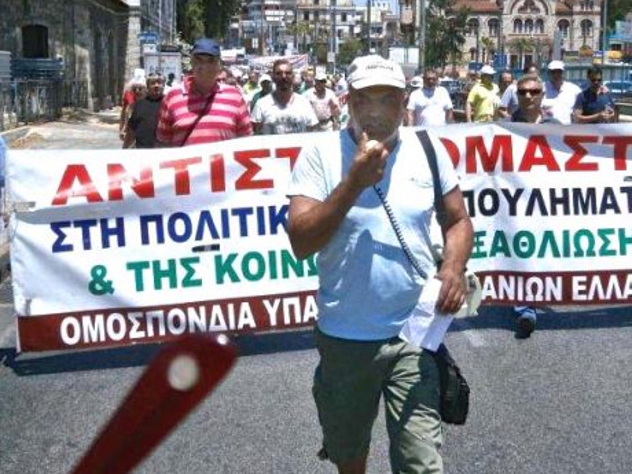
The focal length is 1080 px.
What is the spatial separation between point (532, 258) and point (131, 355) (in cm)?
287

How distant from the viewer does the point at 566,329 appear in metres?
7.50

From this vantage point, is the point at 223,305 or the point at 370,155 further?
the point at 223,305

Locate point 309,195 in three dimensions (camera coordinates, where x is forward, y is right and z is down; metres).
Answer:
(3.49, -0.02, -0.13)

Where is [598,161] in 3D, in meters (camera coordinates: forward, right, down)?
(7.71, 2.03, -0.54)

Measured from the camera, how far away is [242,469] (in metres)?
4.80

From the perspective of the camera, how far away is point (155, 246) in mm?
6957

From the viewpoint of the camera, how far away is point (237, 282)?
7.04 meters

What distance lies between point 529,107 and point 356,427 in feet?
16.3

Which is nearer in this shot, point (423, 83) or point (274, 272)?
point (274, 272)

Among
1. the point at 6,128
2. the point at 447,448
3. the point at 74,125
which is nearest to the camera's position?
the point at 447,448

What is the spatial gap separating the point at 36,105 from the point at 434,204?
98.9ft

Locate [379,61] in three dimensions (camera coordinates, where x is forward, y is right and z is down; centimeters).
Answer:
(348, 21, -57)

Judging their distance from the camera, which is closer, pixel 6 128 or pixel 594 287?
pixel 594 287

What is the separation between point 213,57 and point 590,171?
280 centimetres

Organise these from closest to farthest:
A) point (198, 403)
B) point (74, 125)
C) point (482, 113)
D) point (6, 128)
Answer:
point (198, 403), point (482, 113), point (6, 128), point (74, 125)

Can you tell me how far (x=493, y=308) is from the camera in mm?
8344

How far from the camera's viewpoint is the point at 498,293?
24.8 ft

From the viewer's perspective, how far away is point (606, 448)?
16.2 ft

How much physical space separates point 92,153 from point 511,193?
2.91m

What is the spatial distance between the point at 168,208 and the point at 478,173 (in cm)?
220

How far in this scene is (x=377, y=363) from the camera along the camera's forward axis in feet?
11.5

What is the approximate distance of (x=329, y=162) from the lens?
138 inches
